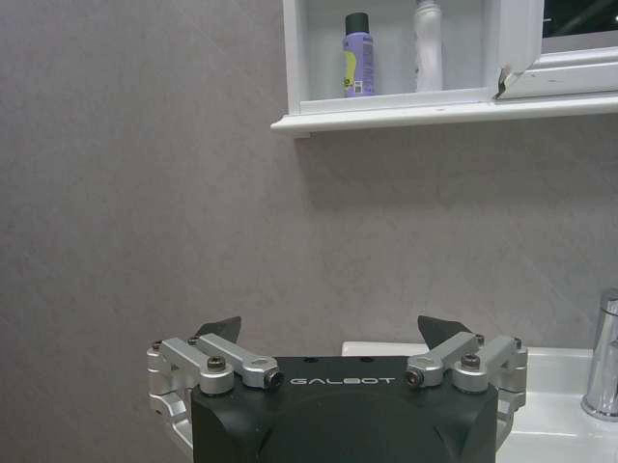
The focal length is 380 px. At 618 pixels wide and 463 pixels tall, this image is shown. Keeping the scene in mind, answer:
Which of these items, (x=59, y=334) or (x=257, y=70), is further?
(x=59, y=334)

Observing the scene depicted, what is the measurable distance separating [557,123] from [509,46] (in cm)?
18.0

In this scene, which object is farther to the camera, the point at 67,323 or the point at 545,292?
the point at 67,323

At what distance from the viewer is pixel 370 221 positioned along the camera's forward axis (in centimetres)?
65.2

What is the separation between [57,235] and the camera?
78.4 cm

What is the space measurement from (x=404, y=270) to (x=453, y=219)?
0.387 feet

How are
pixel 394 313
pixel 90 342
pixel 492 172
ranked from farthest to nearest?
1. pixel 90 342
2. pixel 394 313
3. pixel 492 172

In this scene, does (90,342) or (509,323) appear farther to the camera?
(90,342)

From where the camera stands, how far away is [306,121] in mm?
518

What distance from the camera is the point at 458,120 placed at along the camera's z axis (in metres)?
0.490

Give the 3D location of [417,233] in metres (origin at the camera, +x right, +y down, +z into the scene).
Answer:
(0.180, -0.004, 0.641)

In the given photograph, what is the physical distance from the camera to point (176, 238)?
73.2 centimetres

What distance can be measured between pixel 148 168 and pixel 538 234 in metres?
0.692

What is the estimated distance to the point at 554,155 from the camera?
0.582 metres

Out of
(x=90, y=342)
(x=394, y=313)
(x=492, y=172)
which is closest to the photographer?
(x=492, y=172)

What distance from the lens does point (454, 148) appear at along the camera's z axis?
606 millimetres

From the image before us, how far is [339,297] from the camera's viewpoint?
688 millimetres

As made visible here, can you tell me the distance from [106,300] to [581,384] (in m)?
0.884

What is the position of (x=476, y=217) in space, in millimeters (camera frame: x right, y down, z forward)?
(271, -30, 619)

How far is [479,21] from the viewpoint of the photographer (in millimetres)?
566

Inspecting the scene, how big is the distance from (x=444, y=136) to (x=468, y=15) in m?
0.178

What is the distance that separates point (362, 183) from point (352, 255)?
12.5 centimetres

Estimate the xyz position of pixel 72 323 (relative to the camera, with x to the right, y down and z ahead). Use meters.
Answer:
(-0.514, 0.190, 0.819)
